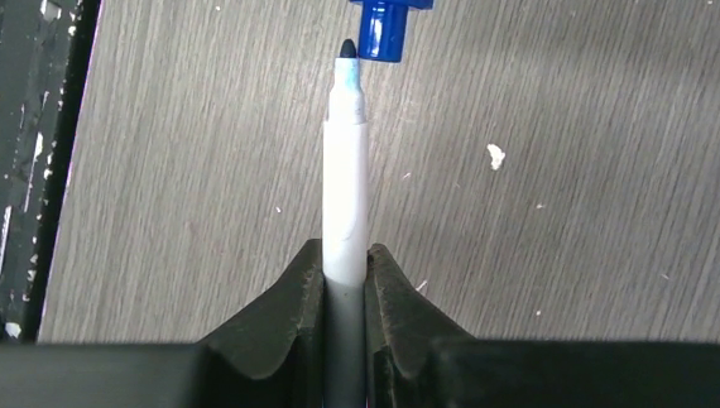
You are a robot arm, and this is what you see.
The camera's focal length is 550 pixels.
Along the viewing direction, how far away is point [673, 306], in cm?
22.1

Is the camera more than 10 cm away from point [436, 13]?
Yes

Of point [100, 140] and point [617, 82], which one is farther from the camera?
point [100, 140]

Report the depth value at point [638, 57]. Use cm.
21.2

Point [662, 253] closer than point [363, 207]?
No

